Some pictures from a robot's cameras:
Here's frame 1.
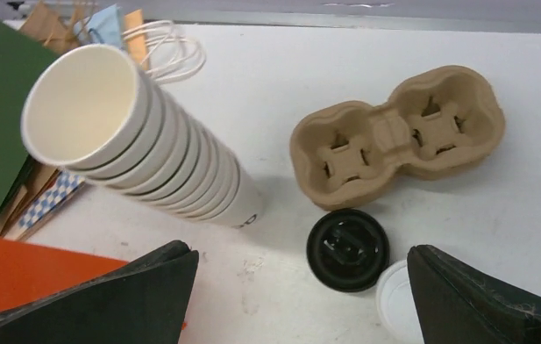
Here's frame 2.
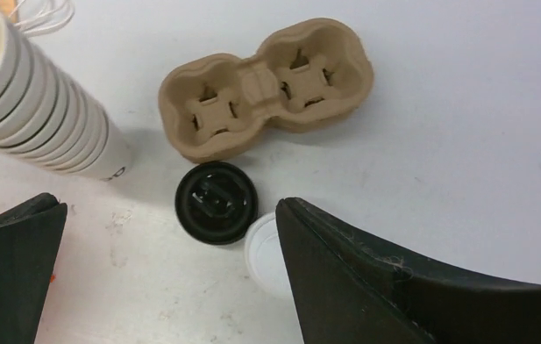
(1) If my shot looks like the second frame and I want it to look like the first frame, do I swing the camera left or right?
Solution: left
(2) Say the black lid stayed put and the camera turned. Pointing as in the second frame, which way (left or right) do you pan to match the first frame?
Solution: left
